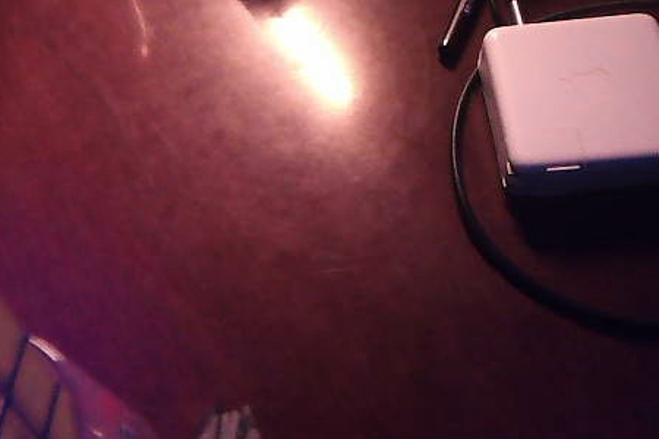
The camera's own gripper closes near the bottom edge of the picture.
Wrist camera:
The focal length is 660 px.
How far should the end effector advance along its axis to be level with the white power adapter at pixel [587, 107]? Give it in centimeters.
19.8 centimeters.
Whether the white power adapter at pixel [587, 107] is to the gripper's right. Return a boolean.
True
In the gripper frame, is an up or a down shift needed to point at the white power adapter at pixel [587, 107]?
Down.
